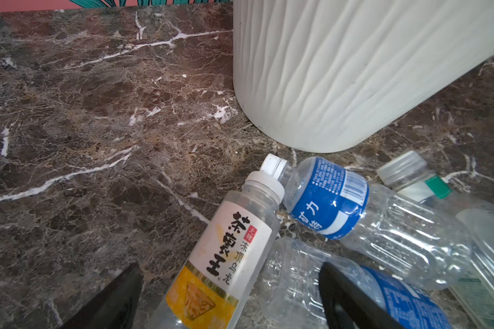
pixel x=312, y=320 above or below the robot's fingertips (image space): below
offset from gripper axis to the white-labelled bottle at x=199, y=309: 1.9 cm left, 5.1 cm down
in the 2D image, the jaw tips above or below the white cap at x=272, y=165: below
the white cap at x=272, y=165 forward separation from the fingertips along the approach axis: 10.6 cm
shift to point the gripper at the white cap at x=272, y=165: 4.6 cm right, 0.2 cm up
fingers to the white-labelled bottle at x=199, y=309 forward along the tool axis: 1.2 cm
